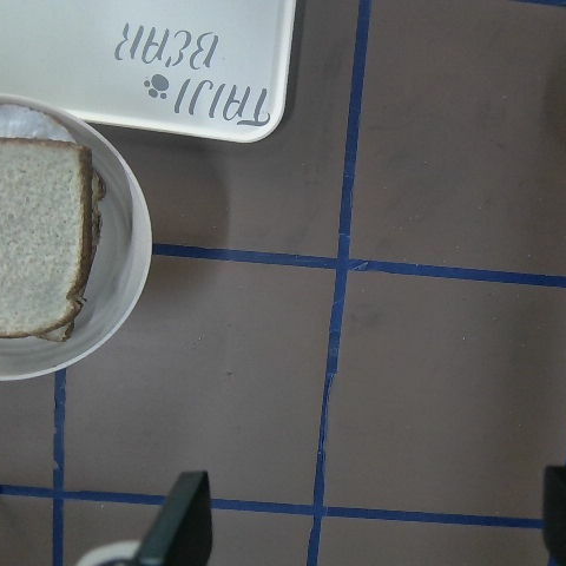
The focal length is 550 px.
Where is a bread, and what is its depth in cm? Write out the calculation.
Position in the image: (25, 221)
Opposite edges: (25, 139), (25, 335)
Apparent size = 335 − 139 = 196 px
Physical size ≈ 13.0 cm
Depth = focal length × physical size / apparent size = 550 × 13.0 / 196 = 36.5 cm
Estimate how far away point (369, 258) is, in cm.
49.4
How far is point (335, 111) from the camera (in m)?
0.474
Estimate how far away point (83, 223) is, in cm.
36.4
